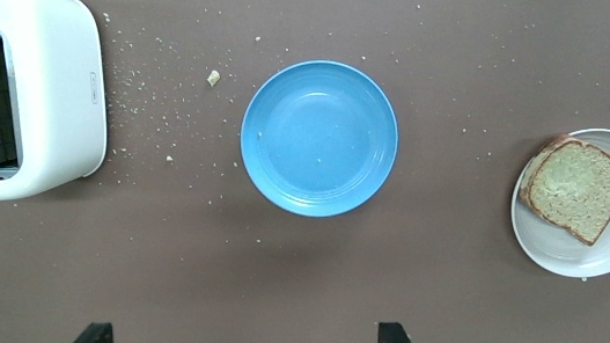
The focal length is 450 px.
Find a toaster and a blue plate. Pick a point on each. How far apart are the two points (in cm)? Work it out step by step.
Toaster: pixel (26, 41), depth ≈ 42.2 cm
Blue plate: pixel (320, 128), depth ≈ 58.1 cm
Gap across the image ≈ 30.2 cm
Depth gap = 58.1 - 42.2 = 15.9 cm
Straight-line distance = √(gap across the image² + depth gap²) = √(30.2² + 15.9²) = 34.1 cm
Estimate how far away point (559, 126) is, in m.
0.58
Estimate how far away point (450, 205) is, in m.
0.60
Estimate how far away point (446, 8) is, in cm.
56.0
